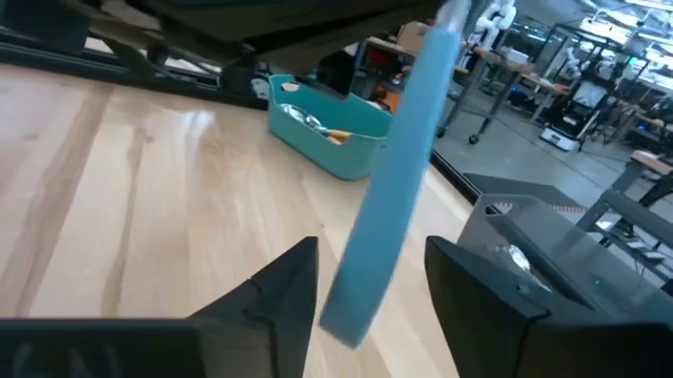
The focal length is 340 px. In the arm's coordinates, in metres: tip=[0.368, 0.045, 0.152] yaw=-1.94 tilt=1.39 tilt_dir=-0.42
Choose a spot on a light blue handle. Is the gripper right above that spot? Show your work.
Light blue handle: pixel (394, 167)
Spot straight below the gripper: (371, 248)
Error right in the picture ≈ -0.003 m
Error up in the picture ≈ 0.002 m
Picture right, in the arm's axes = (cos(yaw), sin(yaw)) = (cos(-1.94), sin(-1.94)) = (-0.361, -0.933)
Picture up, in the arm's axes = (-sin(yaw), cos(yaw)) = (0.933, -0.361)
Move = error right × picture right + error up × picture up = -0.003 × (-0.361, -0.933) + 0.002 × (0.933, -0.361) = (0.003, 0.002) m
Target = tip + move = (0.368, 0.045) + (0.003, 0.002) = (0.371, 0.047) m
Distance to move = √(0.003² + 0.002²) = 0.004 m
Lined up (within 0.02 m)? 0.004 < 0.02, so yes
